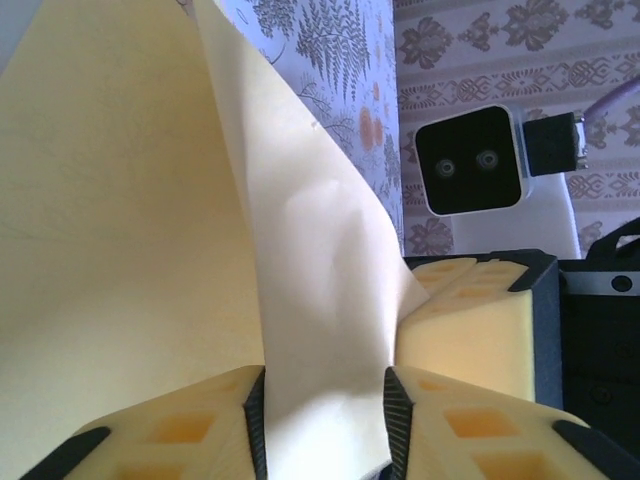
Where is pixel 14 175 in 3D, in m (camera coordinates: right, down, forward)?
(-0.078, -0.016, 0.097)

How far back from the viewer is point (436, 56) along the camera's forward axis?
53.5cm

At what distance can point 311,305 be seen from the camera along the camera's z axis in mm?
85

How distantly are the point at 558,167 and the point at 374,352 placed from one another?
0.113 metres

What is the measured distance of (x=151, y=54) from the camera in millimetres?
135

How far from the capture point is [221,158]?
6.72 inches

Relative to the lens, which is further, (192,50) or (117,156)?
(192,50)

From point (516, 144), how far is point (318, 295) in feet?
0.364

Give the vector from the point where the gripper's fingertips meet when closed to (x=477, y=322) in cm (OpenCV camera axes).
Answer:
(3.7, -1.4, 0.5)

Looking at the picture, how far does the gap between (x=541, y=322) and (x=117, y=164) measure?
0.136 m

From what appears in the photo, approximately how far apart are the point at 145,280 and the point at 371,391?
0.086 meters

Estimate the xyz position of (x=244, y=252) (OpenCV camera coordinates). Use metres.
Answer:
(-0.038, 0.006, 0.187)

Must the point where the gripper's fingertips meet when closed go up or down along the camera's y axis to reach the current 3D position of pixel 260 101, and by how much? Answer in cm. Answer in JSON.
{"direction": "up", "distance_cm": 6.1}

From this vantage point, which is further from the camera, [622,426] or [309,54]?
[309,54]

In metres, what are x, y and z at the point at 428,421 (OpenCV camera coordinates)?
(0.017, 0.030, 0.064)

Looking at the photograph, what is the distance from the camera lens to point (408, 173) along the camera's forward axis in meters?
0.583

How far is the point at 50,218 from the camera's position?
0.343 feet

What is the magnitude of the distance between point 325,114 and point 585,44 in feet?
1.289

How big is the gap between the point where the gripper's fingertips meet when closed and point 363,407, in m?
0.011

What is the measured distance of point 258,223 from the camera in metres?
0.078

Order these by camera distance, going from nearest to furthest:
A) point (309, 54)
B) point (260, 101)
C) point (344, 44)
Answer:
1. point (260, 101)
2. point (309, 54)
3. point (344, 44)

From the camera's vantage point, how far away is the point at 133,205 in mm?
129

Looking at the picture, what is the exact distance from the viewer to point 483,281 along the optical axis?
0.388 feet

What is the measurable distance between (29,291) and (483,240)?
0.545 feet

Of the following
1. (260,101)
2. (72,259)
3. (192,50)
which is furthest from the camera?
(192,50)

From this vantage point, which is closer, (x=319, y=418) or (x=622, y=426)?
(x=319, y=418)

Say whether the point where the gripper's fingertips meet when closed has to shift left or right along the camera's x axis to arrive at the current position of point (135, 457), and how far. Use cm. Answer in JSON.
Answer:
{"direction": "left", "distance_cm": 3.0}
